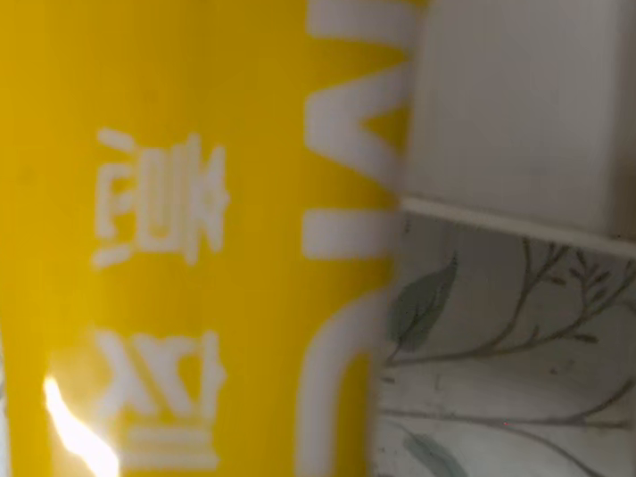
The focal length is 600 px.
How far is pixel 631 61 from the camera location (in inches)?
5.55

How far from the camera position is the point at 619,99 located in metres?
0.140

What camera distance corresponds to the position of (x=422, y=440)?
0.197m

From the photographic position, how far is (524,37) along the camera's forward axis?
0.466 feet

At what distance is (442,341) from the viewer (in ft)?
0.656

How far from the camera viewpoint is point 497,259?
0.665 feet

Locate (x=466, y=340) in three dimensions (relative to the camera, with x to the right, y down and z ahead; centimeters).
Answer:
(4.2, 2.8, 20.0)

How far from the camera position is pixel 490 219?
142 millimetres

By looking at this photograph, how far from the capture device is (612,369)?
199 millimetres

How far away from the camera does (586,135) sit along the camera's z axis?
0.457 ft
